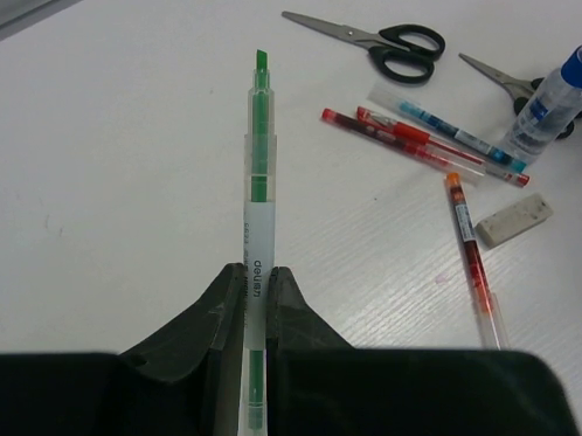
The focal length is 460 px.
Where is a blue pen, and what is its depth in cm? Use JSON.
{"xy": [383, 96], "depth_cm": 39.8}
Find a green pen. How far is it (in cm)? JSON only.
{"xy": [260, 208], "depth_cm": 13.4}
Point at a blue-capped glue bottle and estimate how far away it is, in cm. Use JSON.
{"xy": [563, 94], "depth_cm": 29.9}
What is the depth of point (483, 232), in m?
0.338
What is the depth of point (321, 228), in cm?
35.6
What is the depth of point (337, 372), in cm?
3.4
